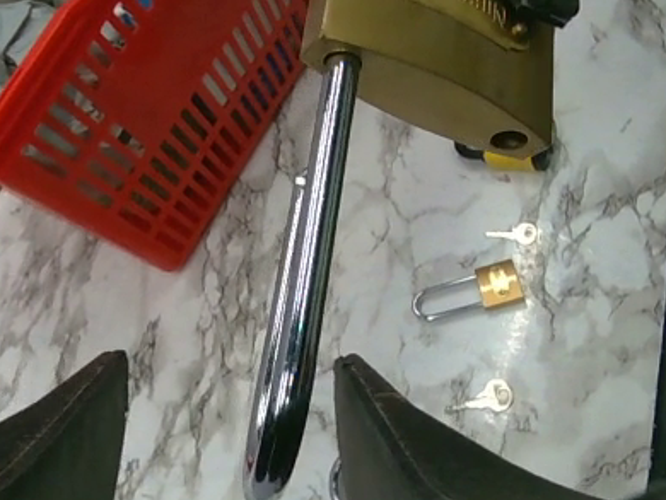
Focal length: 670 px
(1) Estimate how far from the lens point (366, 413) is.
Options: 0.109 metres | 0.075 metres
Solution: 0.109 metres
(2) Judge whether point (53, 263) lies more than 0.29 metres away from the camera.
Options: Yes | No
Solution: Yes
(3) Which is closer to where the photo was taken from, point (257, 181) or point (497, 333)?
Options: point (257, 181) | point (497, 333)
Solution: point (497, 333)
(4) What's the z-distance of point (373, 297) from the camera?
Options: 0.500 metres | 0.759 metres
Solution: 0.500 metres
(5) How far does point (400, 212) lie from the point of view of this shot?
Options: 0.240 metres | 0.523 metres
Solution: 0.523 metres
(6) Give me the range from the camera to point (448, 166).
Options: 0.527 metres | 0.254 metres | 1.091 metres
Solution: 0.527 metres
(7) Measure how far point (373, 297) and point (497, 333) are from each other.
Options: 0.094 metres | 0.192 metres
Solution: 0.094 metres
